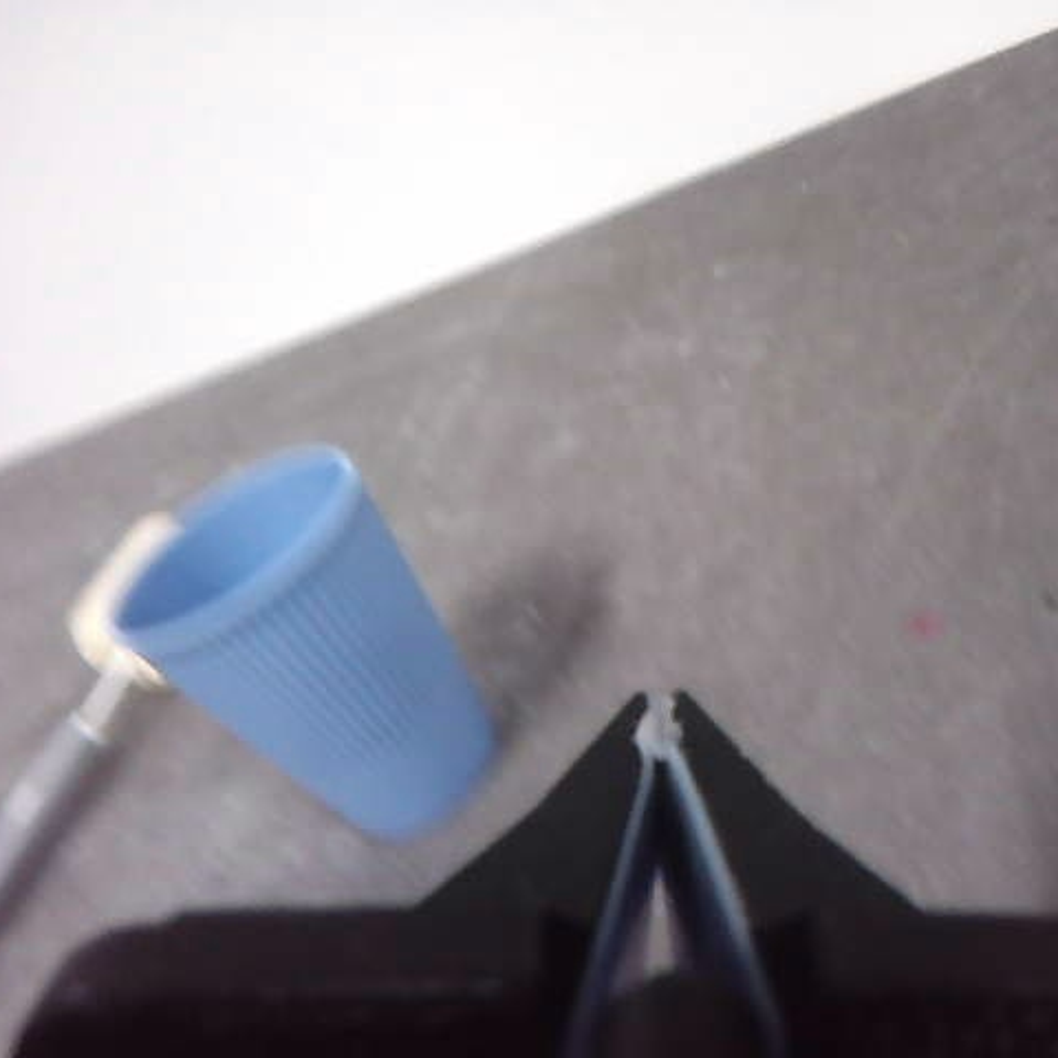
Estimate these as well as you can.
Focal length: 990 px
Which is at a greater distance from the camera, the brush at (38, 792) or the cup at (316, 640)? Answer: the brush
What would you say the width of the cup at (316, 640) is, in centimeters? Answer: approx. 7.0 cm
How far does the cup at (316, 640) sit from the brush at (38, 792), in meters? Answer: approx. 0.233 m
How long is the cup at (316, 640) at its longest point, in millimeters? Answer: approx. 127 mm
